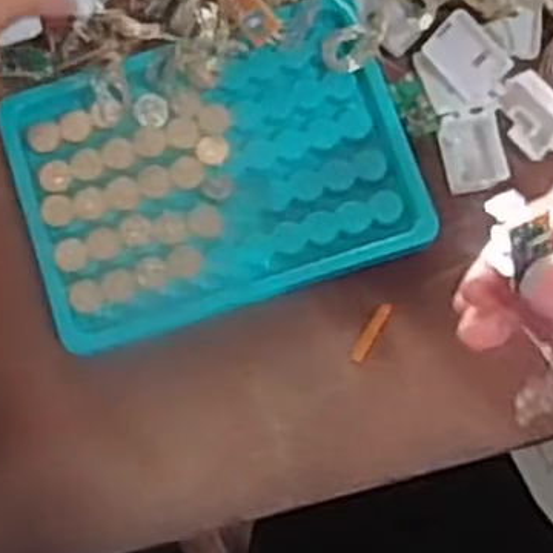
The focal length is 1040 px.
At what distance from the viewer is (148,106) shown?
1.180 feet

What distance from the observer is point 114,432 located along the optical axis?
0.347 m

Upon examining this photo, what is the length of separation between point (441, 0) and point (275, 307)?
0.124 metres

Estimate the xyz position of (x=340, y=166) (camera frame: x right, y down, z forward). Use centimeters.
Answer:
(2.1, -3.8, 36.4)

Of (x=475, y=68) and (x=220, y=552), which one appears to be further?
(x=220, y=552)

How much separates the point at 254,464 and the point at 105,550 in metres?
0.058

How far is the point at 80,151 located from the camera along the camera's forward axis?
0.357 metres

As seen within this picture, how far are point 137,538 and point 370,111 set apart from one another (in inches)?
6.55

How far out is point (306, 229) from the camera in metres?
0.357

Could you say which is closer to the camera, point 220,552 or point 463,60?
point 463,60

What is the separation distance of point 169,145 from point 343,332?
0.286 feet

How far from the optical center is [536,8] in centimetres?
37.6

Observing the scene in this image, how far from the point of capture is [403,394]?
355 millimetres

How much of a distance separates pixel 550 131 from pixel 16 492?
218 millimetres

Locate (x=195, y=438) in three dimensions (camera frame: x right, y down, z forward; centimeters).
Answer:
(-2.7, 5.5, 34.8)

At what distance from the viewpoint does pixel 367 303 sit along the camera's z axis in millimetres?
361

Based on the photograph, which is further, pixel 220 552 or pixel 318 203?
pixel 220 552

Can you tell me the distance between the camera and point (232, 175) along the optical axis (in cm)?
35.9

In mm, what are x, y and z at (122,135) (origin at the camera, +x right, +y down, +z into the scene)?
(-53, -49, 358)

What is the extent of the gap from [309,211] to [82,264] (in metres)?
0.079

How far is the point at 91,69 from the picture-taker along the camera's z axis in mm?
364
